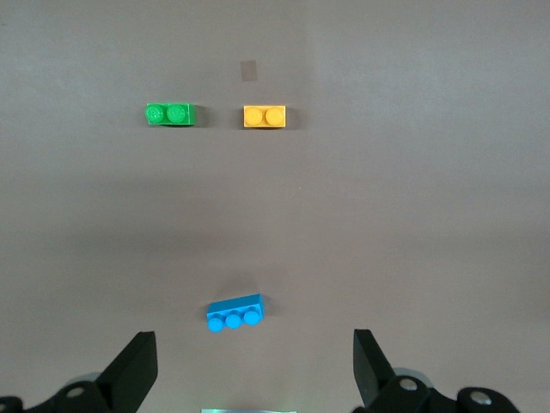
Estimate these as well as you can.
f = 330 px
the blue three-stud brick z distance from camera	567 mm
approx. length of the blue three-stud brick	101 mm
